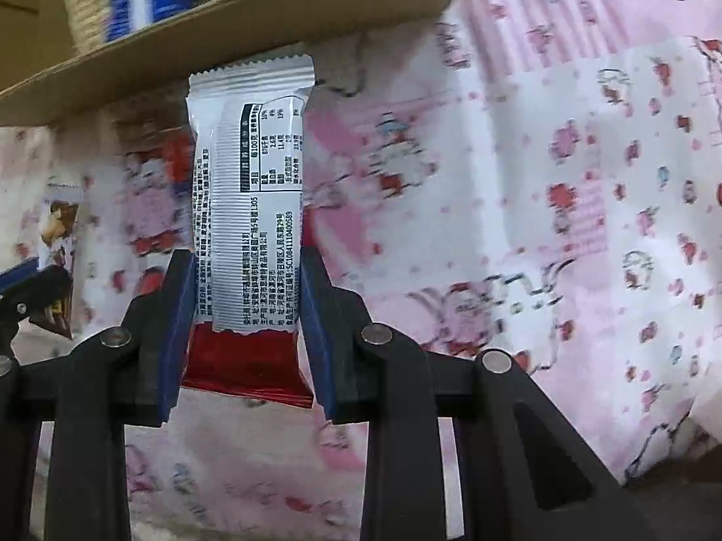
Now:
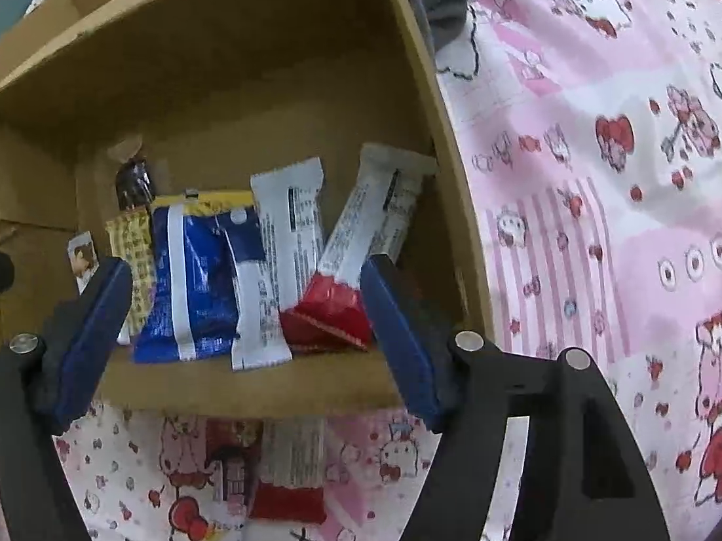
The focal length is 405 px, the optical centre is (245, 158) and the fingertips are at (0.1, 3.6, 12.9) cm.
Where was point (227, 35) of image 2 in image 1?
out of view
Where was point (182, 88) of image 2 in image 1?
out of view
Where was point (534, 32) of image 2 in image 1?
out of view
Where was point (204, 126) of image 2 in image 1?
out of view
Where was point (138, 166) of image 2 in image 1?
out of view
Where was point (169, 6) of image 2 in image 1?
out of view
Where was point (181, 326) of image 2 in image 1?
[140, 23]
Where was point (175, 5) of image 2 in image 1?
out of view
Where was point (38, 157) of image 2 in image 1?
out of view
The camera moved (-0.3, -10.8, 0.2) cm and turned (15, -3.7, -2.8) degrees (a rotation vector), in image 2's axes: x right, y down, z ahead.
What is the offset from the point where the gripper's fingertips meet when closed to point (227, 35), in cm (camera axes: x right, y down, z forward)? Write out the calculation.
Same point in image 1: out of view, so can't triangulate
Estimated depth ≈ 21.6 cm
Right of the camera ≈ -1.0 cm
Down from the camera ≈ -6.8 cm
Offset = (right, down, depth) − fingertips = (-1.0, -6.8, 21.6) − (0.1, 3.6, 12.9) = (-1.1, -10.4, 8.7) cm
Between the fingers? no
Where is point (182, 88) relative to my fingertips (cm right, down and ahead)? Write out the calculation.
Same point in image 1: out of view, so can't triangulate
Estimated depth ≈ 26.8 cm
Right of the camera = (x − centre x) × depth / focal length = (182 − 245) × 26.8 / 405 = -4.2 cm
Down from the camera = (y − centre y) × depth / focal length = (88 − 158) × 26.8 / 405 = -4.6 cm
Offset = (right, down, depth) − fingertips = (-4.2, -4.6, 26.8) − (0.1, 3.6, 12.9) = (-4.3, -8.2, 13.9) cm
Between the fingers? no
